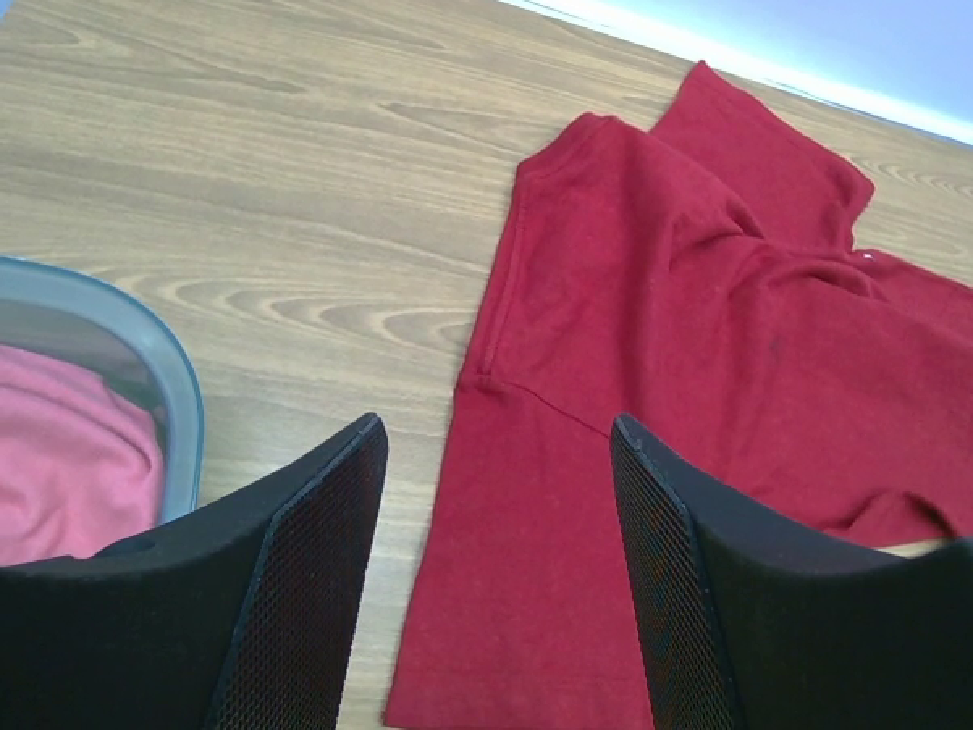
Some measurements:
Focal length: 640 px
Which image half, left or right, should the arm drop a lid in so it is on the other side from the part of the red shirt at pixel (681,285)? Answer: left
Which side of the frame, right or left, holds the pink cloth at pixel (81,454)? Answer: left
